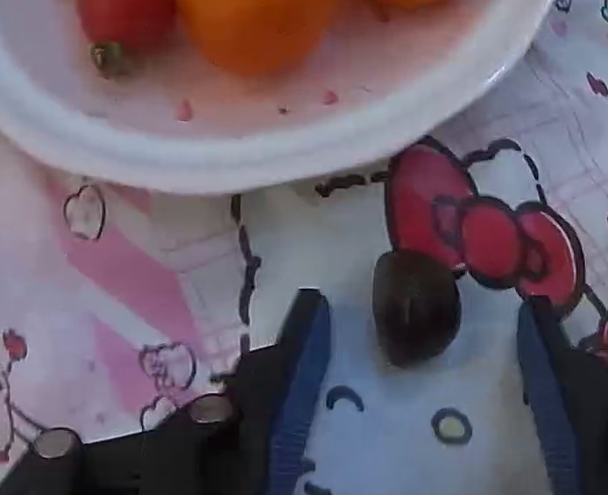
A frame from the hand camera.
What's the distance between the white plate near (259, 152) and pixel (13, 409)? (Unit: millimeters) Close to 93 mm.
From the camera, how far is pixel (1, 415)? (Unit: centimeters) The depth is 12.2 cm.
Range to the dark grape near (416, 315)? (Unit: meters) Roughly 0.113 m from the viewpoint.
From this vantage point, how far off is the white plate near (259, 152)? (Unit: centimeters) Estimated at 11.7 cm.
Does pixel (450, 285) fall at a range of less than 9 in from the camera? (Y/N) Y.
